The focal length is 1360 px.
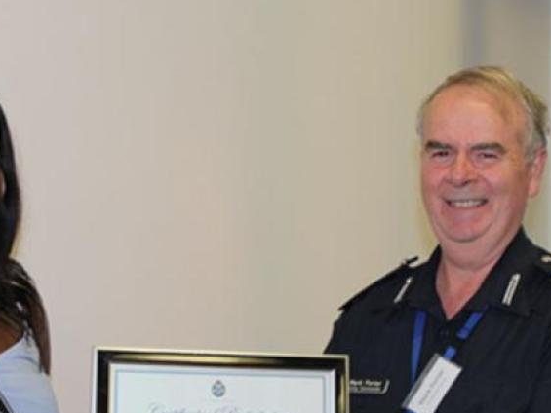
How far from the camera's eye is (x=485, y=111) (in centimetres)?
266

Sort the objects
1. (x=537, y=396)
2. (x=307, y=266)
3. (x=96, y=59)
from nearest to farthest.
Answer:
(x=537, y=396)
(x=96, y=59)
(x=307, y=266)

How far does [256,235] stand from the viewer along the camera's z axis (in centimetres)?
368

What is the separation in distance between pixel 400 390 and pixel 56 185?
89 cm

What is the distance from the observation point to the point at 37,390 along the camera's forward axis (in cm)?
236

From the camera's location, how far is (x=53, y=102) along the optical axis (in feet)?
9.73

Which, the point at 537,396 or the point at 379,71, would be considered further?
the point at 379,71

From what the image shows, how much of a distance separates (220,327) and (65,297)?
0.64 meters

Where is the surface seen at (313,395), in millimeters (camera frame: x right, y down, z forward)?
(71, 354, 2548)

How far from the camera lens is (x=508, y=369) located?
2.55 metres

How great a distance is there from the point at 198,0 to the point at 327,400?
51.2 inches

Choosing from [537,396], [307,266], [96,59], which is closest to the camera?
[537,396]

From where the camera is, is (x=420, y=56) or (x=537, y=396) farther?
(x=420, y=56)

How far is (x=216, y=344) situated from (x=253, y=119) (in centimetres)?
61

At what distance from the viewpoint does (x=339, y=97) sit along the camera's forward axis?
13.3 feet

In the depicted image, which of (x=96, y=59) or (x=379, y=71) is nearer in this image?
(x=96, y=59)

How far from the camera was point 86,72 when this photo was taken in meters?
3.07

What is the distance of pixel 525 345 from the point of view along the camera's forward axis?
2.56 meters

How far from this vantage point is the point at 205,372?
2509 mm

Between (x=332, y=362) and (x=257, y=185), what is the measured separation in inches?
47.4

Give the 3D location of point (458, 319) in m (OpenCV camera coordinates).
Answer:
(0.36, 0.22, 2.66)

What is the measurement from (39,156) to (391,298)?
2.66ft

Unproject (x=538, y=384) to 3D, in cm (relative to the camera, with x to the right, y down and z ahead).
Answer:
(48, 33, 252)
